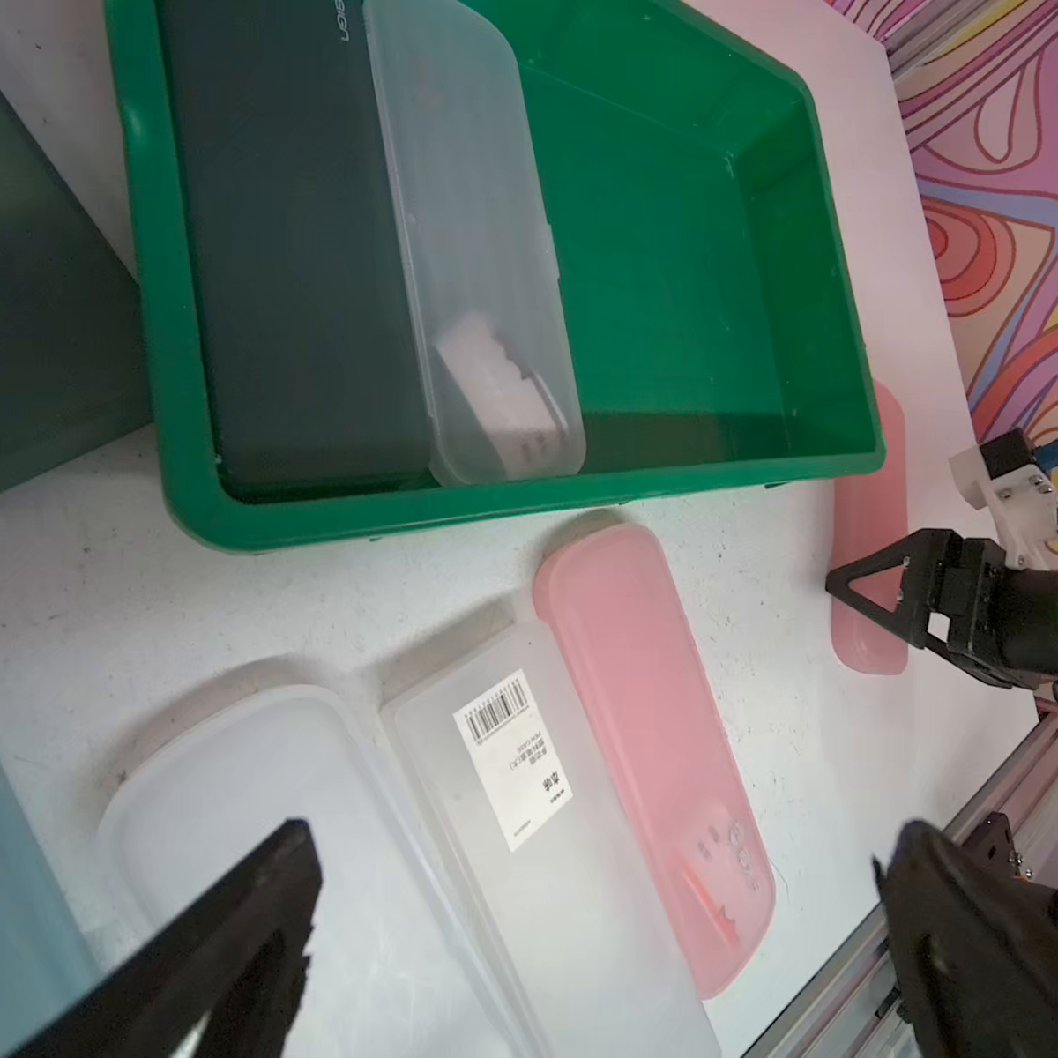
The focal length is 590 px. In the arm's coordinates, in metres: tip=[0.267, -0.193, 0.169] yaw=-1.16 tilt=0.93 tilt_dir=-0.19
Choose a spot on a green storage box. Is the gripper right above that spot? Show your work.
Green storage box: at (390, 517)
Going straight down, the gripper lands at: (349, 761)
Error right in the image: about -0.010 m (measured in the arm's xy plane; from this camera angle, the point appears right of the landing spot)
Error up in the image: about 0.070 m
Image right, in the arm's axes = (cos(yaw), sin(yaw)) = (cos(-1.16), sin(-1.16)) = (0.399, -0.917)
Image up, in the arm's axes = (-sin(yaw), cos(yaw)) = (0.917, 0.399)
Move = error right * image right + error up * image up = -0.010 * (0.399, -0.917) + 0.070 * (0.917, 0.399) = (0.060, 0.037) m
Target = tip + move = (0.267, -0.193) + (0.060, 0.037) = (0.327, -0.156) m
Distance to move = sqrt(0.060^2 + 0.037^2) = 0.070 m
Lined up (within 0.02 m)? 0.070 >= 0.02, so no
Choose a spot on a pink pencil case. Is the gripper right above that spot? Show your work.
Pink pencil case: at (863, 511)
Going straight down, the gripper lands at: (349, 761)
Error right in the image: about 0.370 m
Error up in the image: about 0.146 m
Image right, in the arm's axes = (cos(yaw), sin(yaw)) = (cos(-1.16), sin(-1.16)) = (0.399, -0.917)
Image up, in the arm's axes = (-sin(yaw), cos(yaw)) = (0.917, 0.399)
Move = error right * image right + error up * image up = 0.370 * (0.399, -0.917) + 0.146 * (0.917, 0.399) = (0.282, -0.281) m
Target = tip + move = (0.267, -0.193) + (0.282, -0.281) = (0.549, -0.474) m
Distance to move = sqrt(0.282^2 + (-0.281)^2) = 0.398 m
Lined up (within 0.02 m)? 0.398 >= 0.02, so no
